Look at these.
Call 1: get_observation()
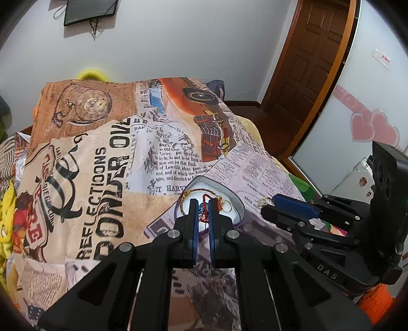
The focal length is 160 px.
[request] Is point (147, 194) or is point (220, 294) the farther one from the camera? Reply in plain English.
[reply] Point (147, 194) is the farther one.
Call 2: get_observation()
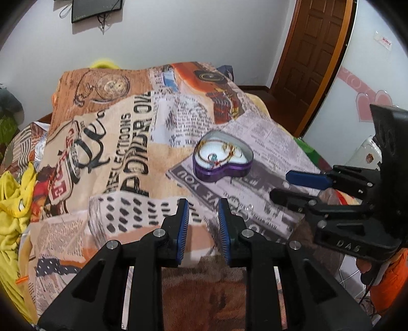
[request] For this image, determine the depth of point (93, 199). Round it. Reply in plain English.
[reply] Roughly 0.15 metres from the viewpoint.
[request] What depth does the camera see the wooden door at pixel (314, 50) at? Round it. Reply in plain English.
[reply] That's 1.10 metres.
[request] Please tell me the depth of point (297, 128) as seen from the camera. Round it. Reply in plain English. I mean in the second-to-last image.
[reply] Maybe 1.65 metres.
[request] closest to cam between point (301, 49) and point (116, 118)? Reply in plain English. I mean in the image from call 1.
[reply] Point (116, 118) is the nearer one.
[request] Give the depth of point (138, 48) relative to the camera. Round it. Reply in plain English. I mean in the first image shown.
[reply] Close to 0.90 metres.
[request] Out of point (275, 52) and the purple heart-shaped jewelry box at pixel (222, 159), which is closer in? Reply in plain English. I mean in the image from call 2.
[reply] That would be the purple heart-shaped jewelry box at pixel (222, 159).
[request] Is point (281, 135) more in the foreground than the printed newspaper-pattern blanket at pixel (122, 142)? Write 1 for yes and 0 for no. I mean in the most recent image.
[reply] 0
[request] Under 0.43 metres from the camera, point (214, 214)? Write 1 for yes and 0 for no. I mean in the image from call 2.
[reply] 1
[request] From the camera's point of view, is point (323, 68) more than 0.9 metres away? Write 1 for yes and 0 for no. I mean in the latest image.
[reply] 1
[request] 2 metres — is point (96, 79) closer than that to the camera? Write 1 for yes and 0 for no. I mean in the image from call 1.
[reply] 1
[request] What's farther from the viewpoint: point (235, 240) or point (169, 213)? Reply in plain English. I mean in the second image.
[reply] The farther one is point (169, 213).
